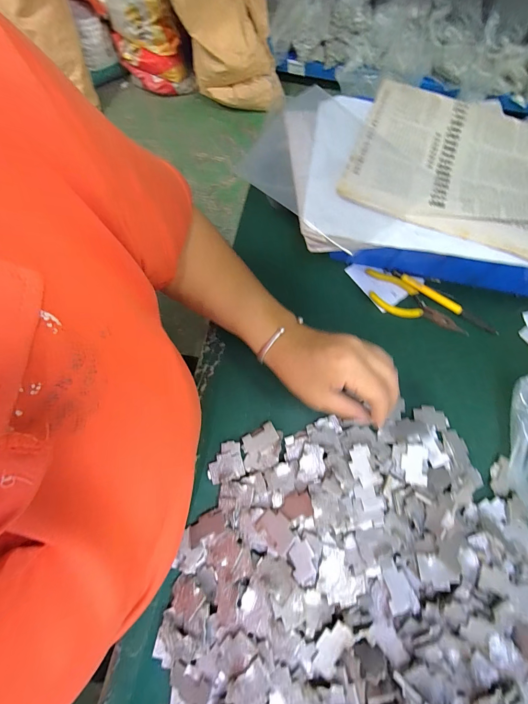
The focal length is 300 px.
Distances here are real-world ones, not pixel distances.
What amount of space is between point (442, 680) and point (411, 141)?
0.508m

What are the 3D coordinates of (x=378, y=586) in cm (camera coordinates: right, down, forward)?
(10.8, 20.9, 28.4)

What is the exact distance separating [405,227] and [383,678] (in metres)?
0.386

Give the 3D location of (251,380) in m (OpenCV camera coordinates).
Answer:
(-0.010, 0.028, 0.351)

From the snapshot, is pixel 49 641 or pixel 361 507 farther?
pixel 361 507

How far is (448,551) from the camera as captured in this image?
270 millimetres

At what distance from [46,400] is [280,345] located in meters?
0.165

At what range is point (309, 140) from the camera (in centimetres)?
32.0

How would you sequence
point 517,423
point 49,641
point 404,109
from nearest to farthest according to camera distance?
point 49,641 < point 517,423 < point 404,109

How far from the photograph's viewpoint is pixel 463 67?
111.8 centimetres

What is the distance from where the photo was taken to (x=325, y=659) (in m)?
0.260

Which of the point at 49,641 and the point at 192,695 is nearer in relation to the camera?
the point at 49,641

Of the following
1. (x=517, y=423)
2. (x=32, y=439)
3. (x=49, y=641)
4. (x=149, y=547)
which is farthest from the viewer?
(x=517, y=423)

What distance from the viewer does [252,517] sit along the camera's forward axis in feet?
0.992

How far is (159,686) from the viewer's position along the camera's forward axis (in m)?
0.289

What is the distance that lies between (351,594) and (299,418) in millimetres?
156

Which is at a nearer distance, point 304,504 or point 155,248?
point 155,248

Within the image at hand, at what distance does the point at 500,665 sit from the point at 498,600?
0.045 metres

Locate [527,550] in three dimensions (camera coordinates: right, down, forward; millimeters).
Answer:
(259, 190, 285)

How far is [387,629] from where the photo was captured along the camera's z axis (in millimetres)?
281

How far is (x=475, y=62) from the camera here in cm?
110.0

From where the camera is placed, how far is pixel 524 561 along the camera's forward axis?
281 mm

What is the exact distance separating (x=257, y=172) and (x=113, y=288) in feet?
0.912
